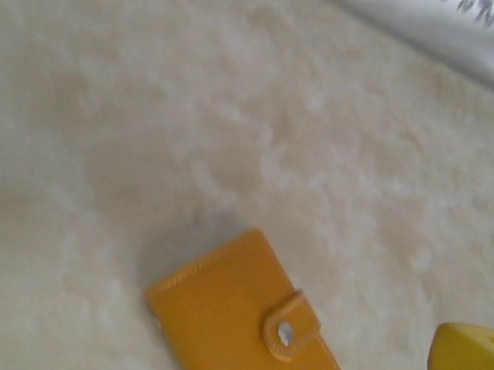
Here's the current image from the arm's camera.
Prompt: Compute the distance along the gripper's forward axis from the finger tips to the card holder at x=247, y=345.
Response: About 8.6 centimetres

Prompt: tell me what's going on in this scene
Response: an orange-tan wallet or card holder with a snap strap lies on a mottled beige surface, cut off by the bottom edge. a silvery-white item with some dark printing pokes in at the top right, and part of something yellow shows at the bottom right. the view is a bit blurry and looks down from above.

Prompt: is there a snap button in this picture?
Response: yes, on the strap

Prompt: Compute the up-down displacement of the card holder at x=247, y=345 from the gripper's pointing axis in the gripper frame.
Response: Down 9.1 centimetres

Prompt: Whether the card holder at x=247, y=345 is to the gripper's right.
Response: Yep

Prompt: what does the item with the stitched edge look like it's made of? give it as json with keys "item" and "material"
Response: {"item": "orange-tan wallet or card holder", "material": "leather or faux leather"}

